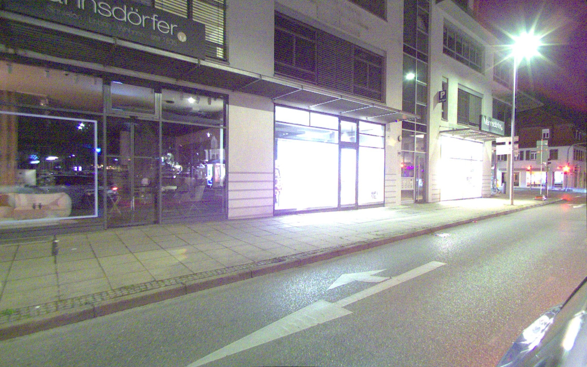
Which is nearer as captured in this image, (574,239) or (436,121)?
(574,239)

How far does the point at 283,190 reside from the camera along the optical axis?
1038 centimetres

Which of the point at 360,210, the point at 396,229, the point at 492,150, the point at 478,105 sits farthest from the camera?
the point at 492,150

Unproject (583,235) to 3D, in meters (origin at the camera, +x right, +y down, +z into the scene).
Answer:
(7.70, 1.39, 7.96)

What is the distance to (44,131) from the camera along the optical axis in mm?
15791

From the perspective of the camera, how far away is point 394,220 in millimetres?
9490

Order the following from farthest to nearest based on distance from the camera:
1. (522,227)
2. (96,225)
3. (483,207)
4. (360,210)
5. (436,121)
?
1. (436,121)
2. (483,207)
3. (360,210)
4. (522,227)
5. (96,225)

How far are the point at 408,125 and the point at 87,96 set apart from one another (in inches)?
515

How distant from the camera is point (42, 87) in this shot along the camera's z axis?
8.09 metres

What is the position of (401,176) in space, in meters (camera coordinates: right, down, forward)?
(5.25, -0.17, 14.17)

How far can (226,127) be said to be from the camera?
8.59 m

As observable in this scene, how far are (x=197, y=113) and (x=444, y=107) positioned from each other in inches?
532

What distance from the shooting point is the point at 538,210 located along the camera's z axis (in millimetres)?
13872

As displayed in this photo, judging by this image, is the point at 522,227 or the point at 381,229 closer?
the point at 381,229

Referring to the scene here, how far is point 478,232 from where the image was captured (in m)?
8.19

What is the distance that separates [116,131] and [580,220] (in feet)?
60.1

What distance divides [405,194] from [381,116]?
6.20 m

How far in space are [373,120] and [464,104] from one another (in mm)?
10212

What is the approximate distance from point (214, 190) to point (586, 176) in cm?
5730

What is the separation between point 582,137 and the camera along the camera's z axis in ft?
146

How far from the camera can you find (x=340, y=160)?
41.9 feet

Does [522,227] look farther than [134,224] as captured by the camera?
Yes

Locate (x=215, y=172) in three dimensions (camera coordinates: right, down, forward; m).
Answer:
(-2.70, -0.24, 11.15)
